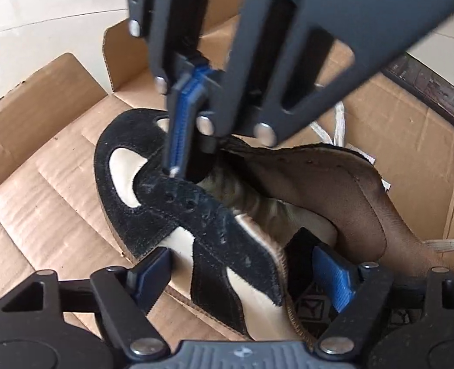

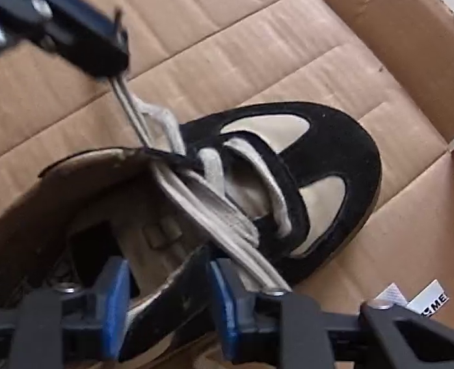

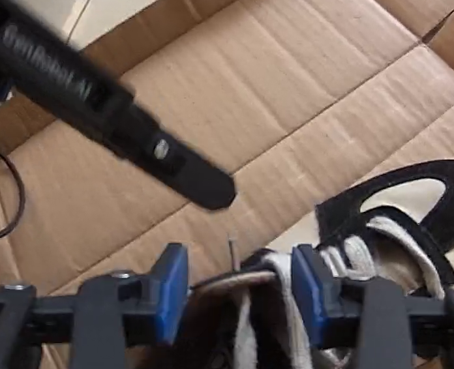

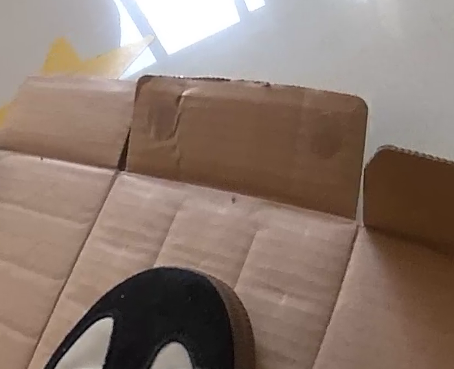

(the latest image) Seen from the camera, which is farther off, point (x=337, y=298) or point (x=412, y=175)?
Point (x=337, y=298)

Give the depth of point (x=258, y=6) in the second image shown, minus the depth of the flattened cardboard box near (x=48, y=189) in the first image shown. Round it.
10 cm

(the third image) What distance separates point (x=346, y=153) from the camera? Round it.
29 cm

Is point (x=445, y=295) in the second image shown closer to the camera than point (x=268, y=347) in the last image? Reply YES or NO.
NO

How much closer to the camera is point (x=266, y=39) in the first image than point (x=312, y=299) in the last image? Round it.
15 cm

